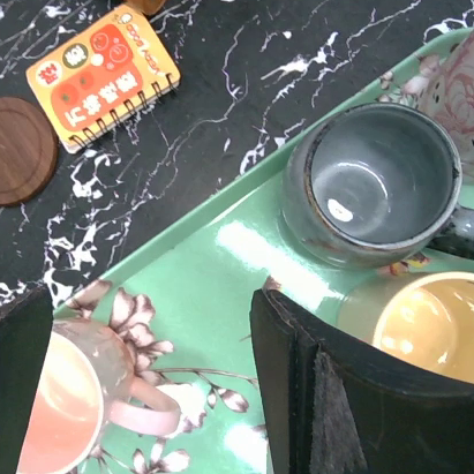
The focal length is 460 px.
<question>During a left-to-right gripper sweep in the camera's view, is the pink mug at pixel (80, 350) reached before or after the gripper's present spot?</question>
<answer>before</answer>
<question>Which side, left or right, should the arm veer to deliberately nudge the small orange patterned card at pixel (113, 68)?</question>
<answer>left</answer>
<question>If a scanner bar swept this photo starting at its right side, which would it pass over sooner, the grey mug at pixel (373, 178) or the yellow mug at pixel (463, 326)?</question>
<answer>the yellow mug</answer>
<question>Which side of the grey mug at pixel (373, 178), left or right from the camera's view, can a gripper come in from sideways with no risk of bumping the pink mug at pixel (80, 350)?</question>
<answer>right</answer>
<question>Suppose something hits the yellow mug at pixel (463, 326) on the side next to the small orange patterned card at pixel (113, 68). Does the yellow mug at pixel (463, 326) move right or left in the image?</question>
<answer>right</answer>
